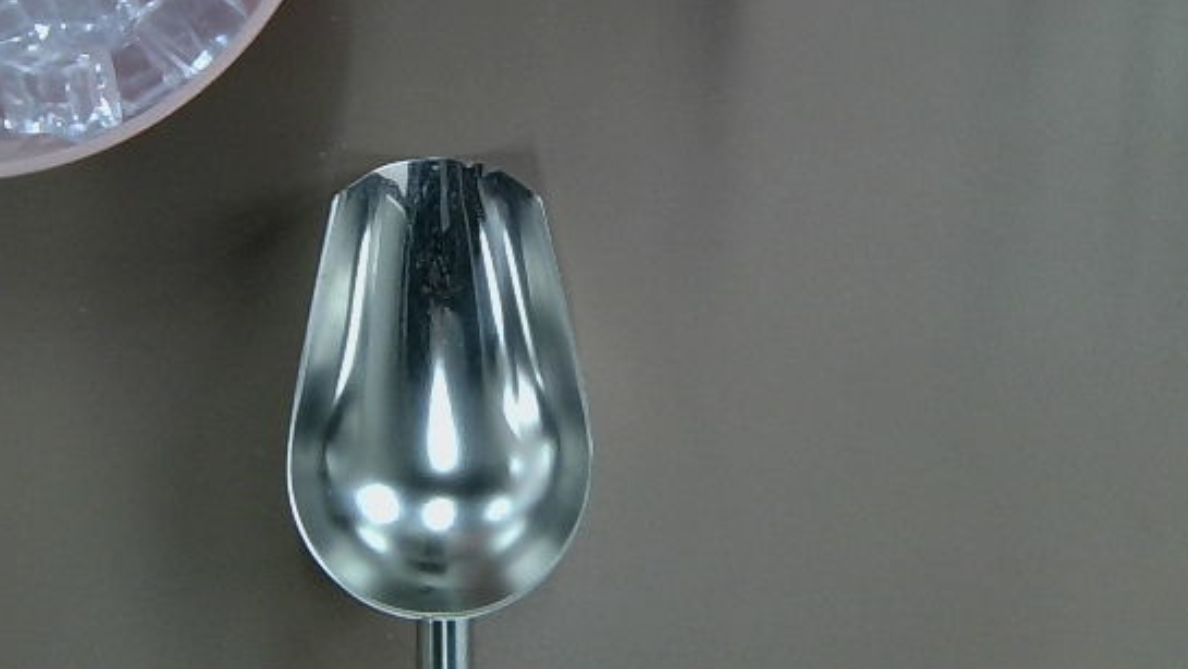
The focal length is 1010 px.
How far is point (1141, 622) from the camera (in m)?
0.383
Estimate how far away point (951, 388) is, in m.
0.371
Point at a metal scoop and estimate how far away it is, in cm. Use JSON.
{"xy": [441, 443], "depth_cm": 32.9}
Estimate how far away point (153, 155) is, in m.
0.349
